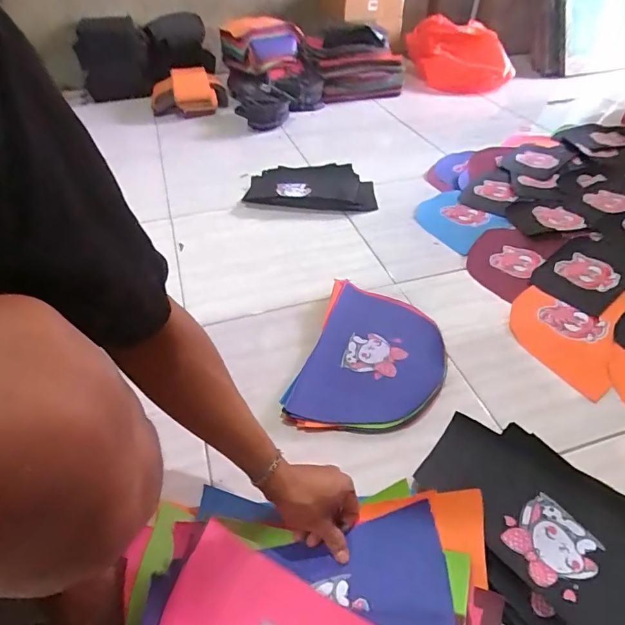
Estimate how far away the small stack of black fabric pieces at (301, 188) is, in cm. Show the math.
Opposite edges: (242, 198), (376, 198)
Real span ≈ 32.6 cm
Apparent span = 376 - 242 = 134 px
Focal length ≈ 450 px
Distance = focal length × real span / apparent span = 450 × 32.6 / 134 = 109.5 cm
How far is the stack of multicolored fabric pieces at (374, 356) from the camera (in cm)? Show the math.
Opposite edges: (383, 295), (322, 430)
Real span ≈ 22.9 cm
Apparent span = √((383 - 322)² + (430 - 295)²) = 148 px
Distance = focal length × real span / apparent span = 450 × 22.9 / 148 = 69.6 cm
